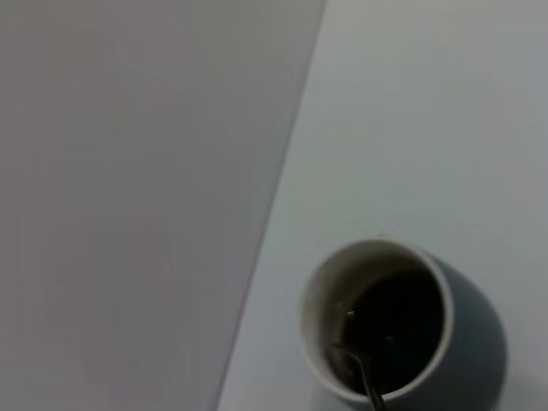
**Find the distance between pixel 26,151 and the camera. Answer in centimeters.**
From where the picture was taken, pixel 26,151 is about 27.8 centimeters away.

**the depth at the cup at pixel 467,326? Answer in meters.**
The cup at pixel 467,326 sits 0.294 meters from the camera.

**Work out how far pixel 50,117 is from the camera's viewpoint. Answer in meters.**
From the lens, pixel 50,117 is about 0.291 meters away.

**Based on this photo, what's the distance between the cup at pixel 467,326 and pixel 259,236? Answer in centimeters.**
Measured point to point, the cup at pixel 467,326 and pixel 259,236 are 18.2 centimeters apart.

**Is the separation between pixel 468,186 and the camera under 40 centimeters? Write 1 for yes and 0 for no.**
1

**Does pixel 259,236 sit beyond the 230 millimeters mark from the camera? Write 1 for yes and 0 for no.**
1

